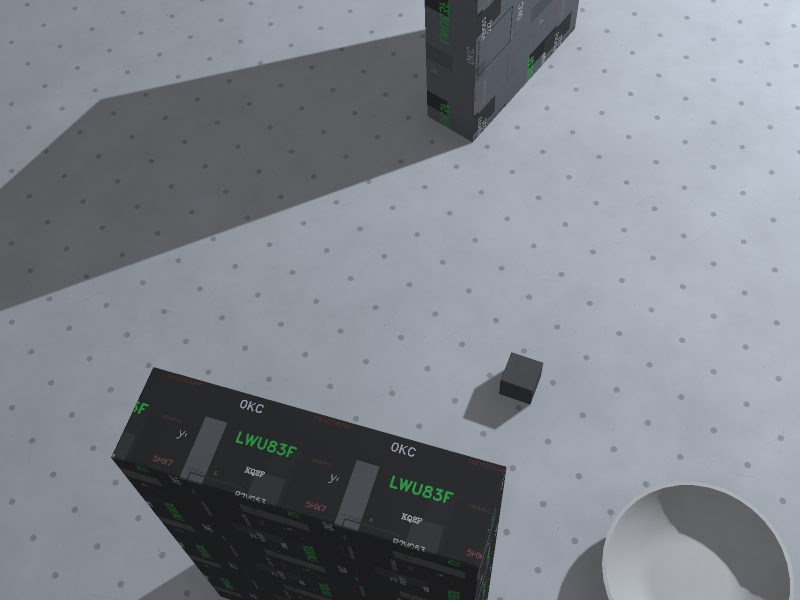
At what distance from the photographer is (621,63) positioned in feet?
3.519

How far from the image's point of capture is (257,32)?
43.80 inches

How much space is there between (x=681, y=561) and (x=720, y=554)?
31 mm

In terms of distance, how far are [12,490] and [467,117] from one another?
1.725 ft

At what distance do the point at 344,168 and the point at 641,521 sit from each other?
43.4cm

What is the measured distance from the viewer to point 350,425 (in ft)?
1.833

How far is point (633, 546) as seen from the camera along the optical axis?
2.698 feet

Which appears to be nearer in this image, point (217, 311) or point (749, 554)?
point (749, 554)

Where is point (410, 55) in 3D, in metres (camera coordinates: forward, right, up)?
(1.089, 0.011, 0.253)

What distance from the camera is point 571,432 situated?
0.881 m

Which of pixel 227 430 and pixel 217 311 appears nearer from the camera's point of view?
pixel 227 430

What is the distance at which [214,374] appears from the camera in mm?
920

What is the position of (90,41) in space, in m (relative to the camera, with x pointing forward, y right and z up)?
(1.116, -0.328, 0.274)

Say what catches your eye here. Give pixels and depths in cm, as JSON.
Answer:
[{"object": "box", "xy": [308, 499], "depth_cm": 54.0}]

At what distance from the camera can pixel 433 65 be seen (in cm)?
97.6

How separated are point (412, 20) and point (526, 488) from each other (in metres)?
0.523

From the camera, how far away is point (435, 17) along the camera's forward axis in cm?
91.9

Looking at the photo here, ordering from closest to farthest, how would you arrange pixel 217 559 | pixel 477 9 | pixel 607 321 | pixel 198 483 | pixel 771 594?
pixel 198 483 → pixel 217 559 → pixel 771 594 → pixel 477 9 → pixel 607 321
